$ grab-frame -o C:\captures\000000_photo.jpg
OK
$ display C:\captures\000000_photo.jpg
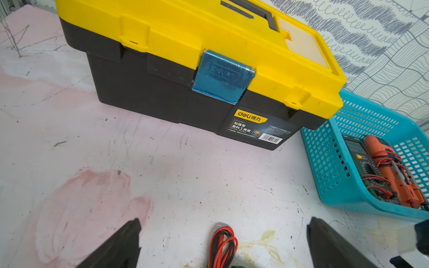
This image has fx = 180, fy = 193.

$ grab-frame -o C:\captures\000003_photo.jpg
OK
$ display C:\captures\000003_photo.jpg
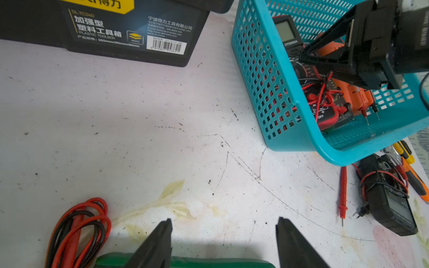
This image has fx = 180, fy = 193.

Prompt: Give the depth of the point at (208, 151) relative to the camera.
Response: 22.2 cm.

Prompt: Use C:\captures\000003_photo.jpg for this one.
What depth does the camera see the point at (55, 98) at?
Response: 18.2 cm.

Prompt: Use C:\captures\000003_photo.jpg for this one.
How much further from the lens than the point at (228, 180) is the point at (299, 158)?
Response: 5.3 cm.

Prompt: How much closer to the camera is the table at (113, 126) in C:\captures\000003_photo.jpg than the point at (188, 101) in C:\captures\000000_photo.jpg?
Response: 7.9 cm.

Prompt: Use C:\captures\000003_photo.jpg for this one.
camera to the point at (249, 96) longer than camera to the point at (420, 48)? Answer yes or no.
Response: Yes.

